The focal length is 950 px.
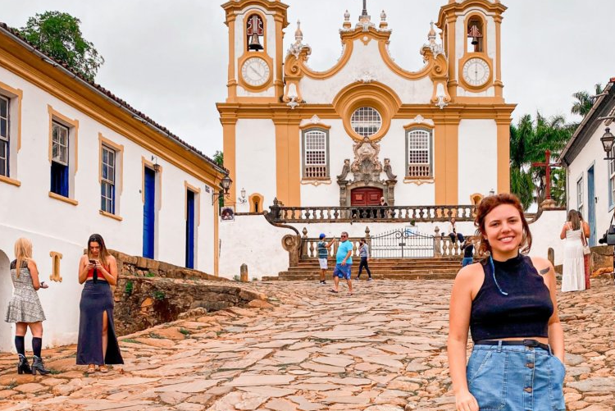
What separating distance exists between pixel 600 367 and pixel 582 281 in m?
7.42

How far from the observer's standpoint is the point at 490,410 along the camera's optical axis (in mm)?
3615

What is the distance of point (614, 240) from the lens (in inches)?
556

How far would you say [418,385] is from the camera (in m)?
8.59

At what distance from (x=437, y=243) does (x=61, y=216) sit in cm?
1594

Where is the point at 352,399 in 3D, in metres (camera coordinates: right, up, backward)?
(0.38, -1.65, -8.12)

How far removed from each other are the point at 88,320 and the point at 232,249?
2008 centimetres

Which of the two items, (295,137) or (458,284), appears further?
(295,137)

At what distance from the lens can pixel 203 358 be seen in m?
10.6

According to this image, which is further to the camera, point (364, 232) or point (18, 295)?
point (364, 232)

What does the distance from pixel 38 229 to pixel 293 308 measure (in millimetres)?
4295

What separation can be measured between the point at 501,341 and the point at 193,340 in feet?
28.9

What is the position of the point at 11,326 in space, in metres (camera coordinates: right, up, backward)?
(-3.87, -1.59, -12.67)

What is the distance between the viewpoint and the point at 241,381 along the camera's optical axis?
29.3 feet

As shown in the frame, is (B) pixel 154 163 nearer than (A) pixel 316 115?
Yes

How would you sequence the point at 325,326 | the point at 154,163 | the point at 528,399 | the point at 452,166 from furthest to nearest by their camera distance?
the point at 452,166
the point at 154,163
the point at 325,326
the point at 528,399

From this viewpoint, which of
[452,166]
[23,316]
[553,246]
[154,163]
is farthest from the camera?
[452,166]

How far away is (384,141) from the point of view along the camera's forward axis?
39048mm

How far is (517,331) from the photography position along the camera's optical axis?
12.1 ft

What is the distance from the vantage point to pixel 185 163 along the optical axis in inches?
859

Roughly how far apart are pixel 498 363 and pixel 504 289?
294 mm

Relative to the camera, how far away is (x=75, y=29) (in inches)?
1611

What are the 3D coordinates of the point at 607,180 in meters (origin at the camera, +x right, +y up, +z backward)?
(7.53, 0.64, -23.60)
